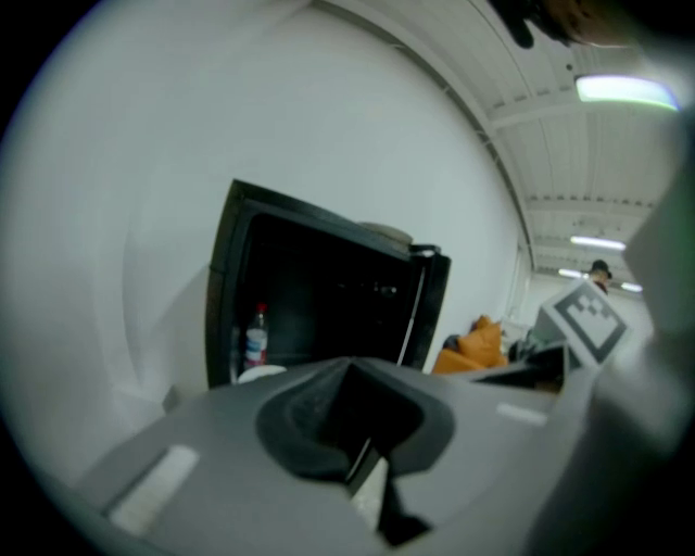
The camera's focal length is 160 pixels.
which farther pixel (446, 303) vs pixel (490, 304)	pixel (490, 304)
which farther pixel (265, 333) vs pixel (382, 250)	pixel (265, 333)
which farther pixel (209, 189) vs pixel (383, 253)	pixel (209, 189)
